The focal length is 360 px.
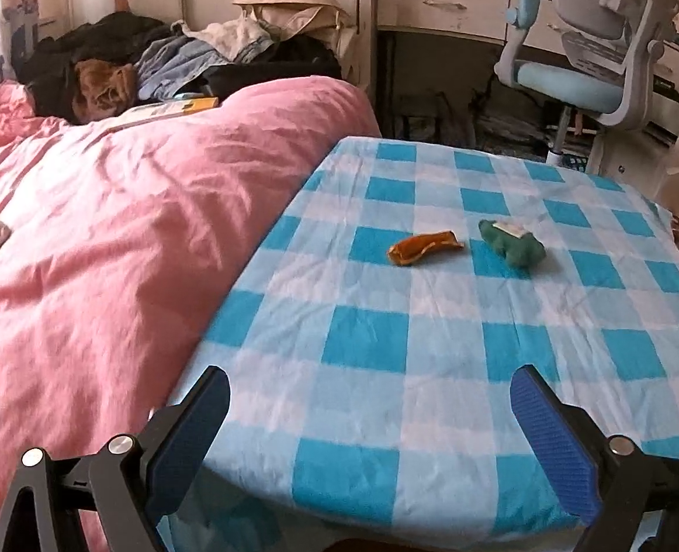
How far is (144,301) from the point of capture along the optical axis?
0.228m

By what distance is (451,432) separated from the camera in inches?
7.40

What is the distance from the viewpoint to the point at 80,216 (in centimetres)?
31.1

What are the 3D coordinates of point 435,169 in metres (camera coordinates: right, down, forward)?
(0.126, -0.141, 0.449)

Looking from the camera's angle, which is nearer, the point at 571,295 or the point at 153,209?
the point at 571,295

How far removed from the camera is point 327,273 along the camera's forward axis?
297mm

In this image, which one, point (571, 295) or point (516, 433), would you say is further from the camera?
point (571, 295)

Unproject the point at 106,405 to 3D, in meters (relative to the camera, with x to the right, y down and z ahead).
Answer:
(-0.148, 0.081, 0.182)

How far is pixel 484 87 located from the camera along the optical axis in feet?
4.323

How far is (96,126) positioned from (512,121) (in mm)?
1452

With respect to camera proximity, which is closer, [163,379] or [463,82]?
[163,379]

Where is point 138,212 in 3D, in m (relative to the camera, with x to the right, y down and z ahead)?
(-0.187, -0.057, 0.292)

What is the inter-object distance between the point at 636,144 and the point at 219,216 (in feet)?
3.828

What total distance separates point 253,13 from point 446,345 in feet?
3.447

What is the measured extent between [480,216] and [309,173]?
0.704 ft

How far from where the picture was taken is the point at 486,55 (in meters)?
1.248

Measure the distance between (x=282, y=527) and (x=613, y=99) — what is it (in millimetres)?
948

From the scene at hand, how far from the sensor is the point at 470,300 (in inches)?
10.71

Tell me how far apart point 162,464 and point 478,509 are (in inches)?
6.39

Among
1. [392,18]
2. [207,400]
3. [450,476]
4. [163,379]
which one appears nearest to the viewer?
[207,400]

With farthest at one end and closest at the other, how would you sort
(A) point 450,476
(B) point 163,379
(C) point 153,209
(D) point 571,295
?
(C) point 153,209, (D) point 571,295, (B) point 163,379, (A) point 450,476

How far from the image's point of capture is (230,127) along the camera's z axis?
440 millimetres

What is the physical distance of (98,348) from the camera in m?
0.205
